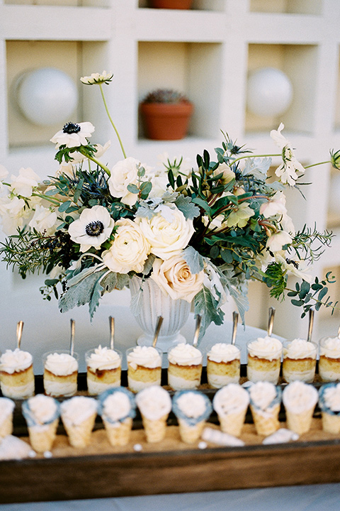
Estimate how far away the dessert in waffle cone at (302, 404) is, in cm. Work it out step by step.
Edges: (299, 381), (299, 435)
Physical size ≈ 8.2 cm
Size in the image = 435 − 381 = 54 px
Focal length ≈ 600 px
Depth = focal length × physical size / size in the image = 600 × 8.2 / 54 = 91.1 cm
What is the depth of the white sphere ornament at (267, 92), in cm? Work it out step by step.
Edges: (269, 67), (269, 117)
Physical size ≈ 19.1 cm
Size in the image = 117 − 67 = 50 px
Depth = focal length × physical size / size in the image = 600 × 19.1 / 50 = 229.2 cm
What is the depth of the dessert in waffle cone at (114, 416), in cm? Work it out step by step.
Edges: (117, 387), (116, 445)
Physical size ≈ 8.5 cm
Size in the image = √((117 − 116)² + (445 − 387)²) = 58 px
Depth = focal length × physical size / size in the image = 600 × 8.5 / 58 = 87.9 cm
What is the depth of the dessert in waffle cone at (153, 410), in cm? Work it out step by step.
Edges: (147, 388), (161, 440)
Physical size ≈ 7.9 cm
Size in the image = √((161 − 147)² + (440 − 388)²) = 54 px
Depth = focal length × physical size / size in the image = 600 × 7.9 / 54 = 87.8 cm
